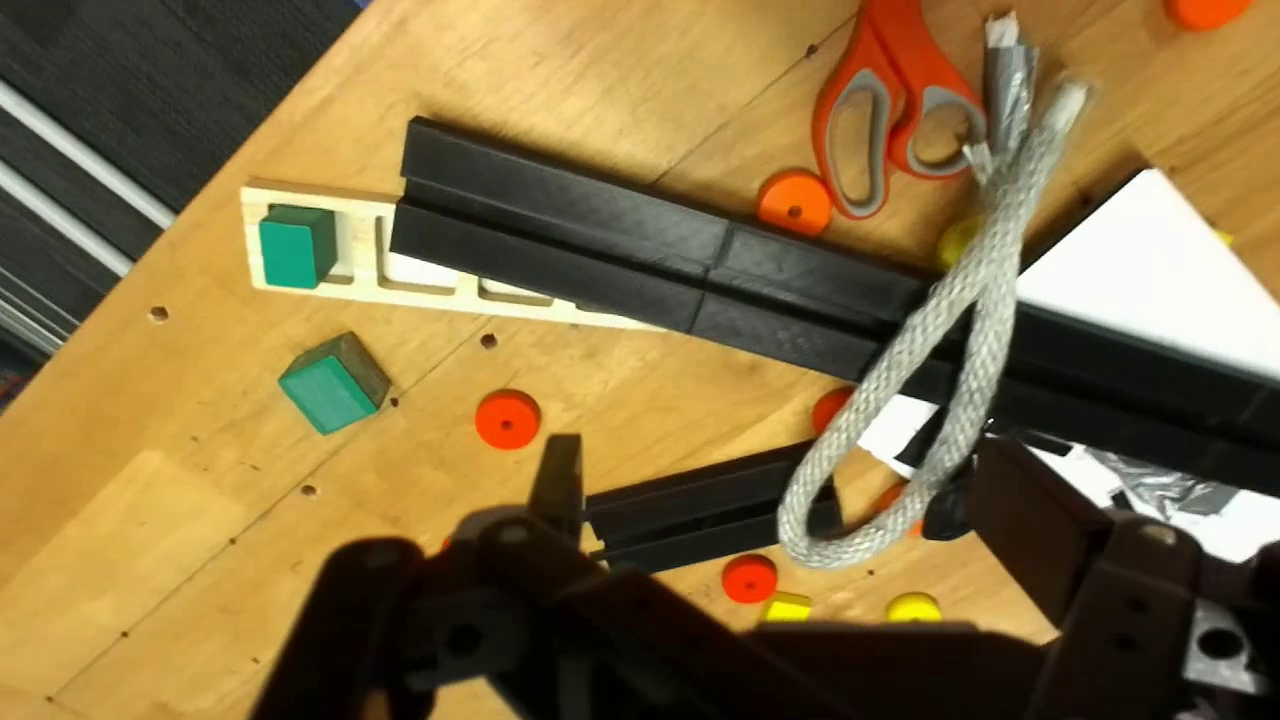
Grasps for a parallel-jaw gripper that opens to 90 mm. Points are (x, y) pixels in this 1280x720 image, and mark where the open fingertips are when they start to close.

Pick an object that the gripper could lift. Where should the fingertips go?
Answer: [[281, 332], [395, 419]]

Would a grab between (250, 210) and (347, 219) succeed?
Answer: Yes

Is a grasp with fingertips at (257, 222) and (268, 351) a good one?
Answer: No

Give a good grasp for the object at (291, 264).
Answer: [[255, 237], [350, 248]]

